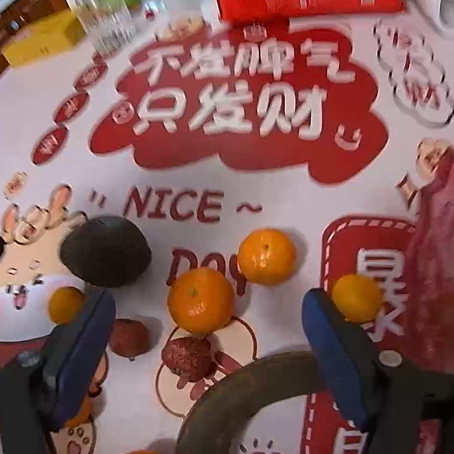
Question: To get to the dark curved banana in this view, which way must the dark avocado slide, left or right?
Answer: right

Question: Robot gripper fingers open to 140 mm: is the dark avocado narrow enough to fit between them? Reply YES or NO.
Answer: YES

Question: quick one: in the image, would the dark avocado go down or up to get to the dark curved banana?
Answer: down

